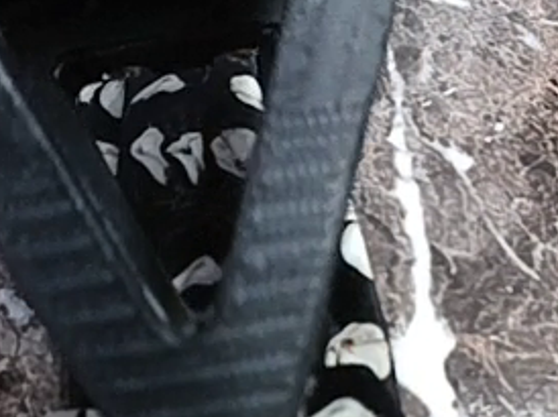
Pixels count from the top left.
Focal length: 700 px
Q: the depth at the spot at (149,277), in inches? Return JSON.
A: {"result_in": 2.6}
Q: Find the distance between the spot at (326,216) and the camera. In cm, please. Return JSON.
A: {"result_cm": 6.4}
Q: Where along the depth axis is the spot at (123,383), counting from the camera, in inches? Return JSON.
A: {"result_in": 2.5}
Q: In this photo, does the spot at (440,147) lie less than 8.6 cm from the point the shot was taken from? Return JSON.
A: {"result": false}
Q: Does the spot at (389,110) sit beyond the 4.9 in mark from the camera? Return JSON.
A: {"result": true}
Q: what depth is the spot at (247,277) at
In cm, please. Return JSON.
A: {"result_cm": 6.4}
